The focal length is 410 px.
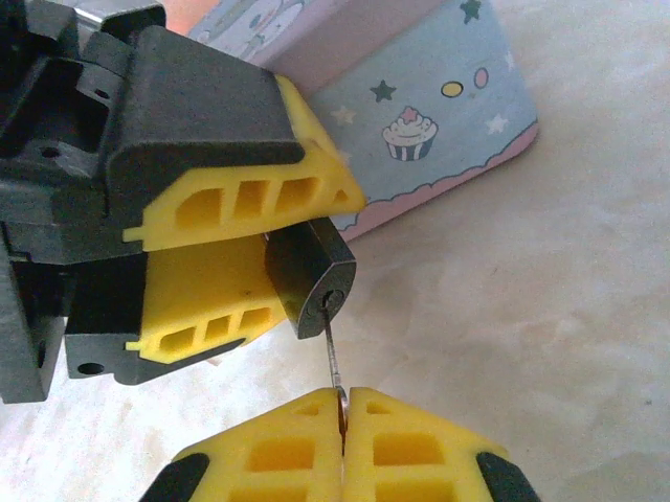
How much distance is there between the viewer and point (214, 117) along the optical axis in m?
0.082

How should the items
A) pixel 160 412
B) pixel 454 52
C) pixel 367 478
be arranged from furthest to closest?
pixel 160 412, pixel 454 52, pixel 367 478

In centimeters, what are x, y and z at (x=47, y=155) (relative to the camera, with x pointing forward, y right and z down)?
(7.1, -5.0, -1.7)

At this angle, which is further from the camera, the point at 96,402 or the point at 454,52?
the point at 96,402

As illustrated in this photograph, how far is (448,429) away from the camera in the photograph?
0.071 m

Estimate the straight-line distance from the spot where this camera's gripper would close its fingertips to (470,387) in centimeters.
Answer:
4.0

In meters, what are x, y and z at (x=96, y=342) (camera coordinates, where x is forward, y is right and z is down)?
(0.093, -0.054, 0.020)

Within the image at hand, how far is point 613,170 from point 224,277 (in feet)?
0.371

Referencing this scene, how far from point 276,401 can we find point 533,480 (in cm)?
8.9

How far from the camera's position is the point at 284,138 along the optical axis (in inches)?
3.45

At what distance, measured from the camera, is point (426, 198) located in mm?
149

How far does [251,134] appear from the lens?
8.4 centimetres

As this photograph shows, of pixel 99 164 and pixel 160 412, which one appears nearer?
pixel 99 164

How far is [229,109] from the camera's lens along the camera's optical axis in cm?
8.7

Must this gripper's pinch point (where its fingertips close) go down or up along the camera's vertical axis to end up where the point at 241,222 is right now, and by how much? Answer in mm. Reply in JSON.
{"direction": "up", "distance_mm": 42}

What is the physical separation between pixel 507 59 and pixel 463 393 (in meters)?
0.094

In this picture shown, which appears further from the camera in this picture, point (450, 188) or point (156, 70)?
point (450, 188)

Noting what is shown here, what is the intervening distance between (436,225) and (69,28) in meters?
0.117

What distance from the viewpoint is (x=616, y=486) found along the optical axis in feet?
0.271

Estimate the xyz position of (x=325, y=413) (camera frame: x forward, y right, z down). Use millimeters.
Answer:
(77, -2, 30)

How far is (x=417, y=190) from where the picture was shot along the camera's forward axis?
0.146m

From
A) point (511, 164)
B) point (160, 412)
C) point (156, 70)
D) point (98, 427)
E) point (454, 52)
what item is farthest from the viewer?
point (98, 427)

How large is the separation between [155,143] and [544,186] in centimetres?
11.2

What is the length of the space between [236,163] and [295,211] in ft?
0.070

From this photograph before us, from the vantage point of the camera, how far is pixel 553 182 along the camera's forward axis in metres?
0.126

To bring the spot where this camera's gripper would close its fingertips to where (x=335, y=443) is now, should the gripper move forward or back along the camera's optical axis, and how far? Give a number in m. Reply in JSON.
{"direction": "back", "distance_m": 0.026}

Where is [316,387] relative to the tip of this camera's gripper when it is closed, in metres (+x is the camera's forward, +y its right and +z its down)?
(0.049, -0.007, 0.010)
